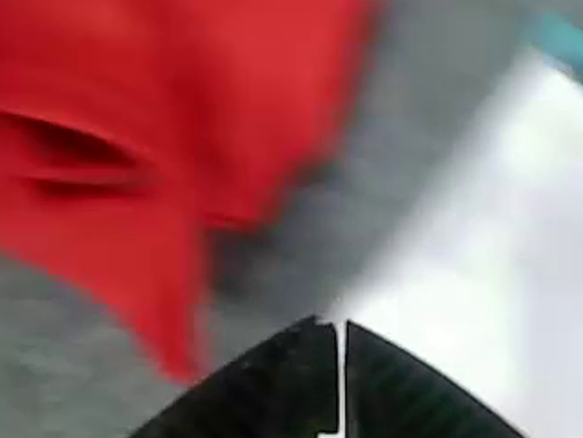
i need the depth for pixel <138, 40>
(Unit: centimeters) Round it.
approx. 23cm

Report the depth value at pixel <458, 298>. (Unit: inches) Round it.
approx. 9in

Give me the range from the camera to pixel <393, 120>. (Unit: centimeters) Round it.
approx. 25cm

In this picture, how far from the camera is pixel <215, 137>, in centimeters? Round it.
approx. 24cm

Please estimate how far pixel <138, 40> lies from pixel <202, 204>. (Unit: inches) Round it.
approx. 2in

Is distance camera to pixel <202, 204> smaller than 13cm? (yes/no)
no

